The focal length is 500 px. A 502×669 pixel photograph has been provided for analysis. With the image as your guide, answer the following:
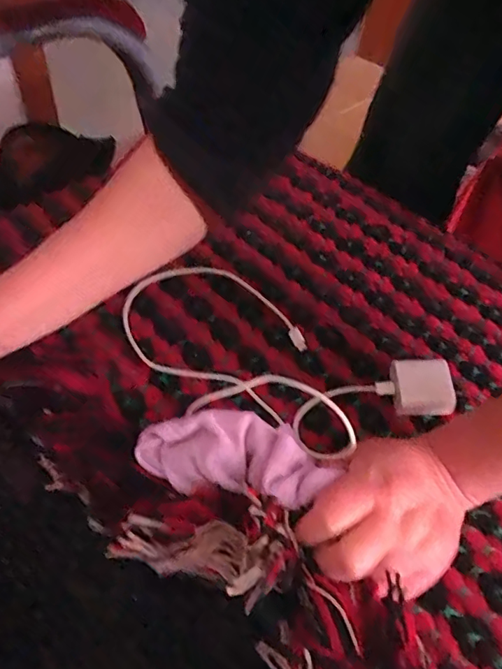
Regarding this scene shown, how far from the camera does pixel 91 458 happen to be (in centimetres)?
36.8

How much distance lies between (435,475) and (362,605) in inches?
3.95

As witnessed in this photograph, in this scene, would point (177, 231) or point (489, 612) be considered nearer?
point (489, 612)

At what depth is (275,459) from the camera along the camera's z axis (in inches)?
12.89

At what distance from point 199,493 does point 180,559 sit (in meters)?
0.04

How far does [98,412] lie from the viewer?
1.269 ft

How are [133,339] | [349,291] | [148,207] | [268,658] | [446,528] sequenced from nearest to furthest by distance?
[268,658] < [446,528] < [148,207] < [133,339] < [349,291]

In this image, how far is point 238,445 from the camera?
0.34m

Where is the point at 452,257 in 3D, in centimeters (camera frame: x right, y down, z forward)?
(20.3, -7.8, 50.3)

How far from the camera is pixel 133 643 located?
1.063 feet

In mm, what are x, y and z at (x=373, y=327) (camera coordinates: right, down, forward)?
(114, -7, 462)

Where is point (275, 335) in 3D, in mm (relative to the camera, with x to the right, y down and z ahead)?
(22, 1, 449)

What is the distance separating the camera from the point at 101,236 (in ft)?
1.22

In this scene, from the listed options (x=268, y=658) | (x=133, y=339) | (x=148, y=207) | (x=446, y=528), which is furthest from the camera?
(x=133, y=339)

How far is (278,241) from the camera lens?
1.692ft

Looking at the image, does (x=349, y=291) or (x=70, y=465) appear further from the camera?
(x=349, y=291)

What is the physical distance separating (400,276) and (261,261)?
13.8cm

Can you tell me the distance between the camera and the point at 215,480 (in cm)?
33.6

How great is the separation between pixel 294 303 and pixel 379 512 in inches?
8.87

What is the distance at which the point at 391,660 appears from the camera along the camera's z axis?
26.9 cm

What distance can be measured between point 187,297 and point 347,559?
275 millimetres

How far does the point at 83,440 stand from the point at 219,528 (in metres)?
0.13

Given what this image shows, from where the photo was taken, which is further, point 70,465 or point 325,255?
point 325,255
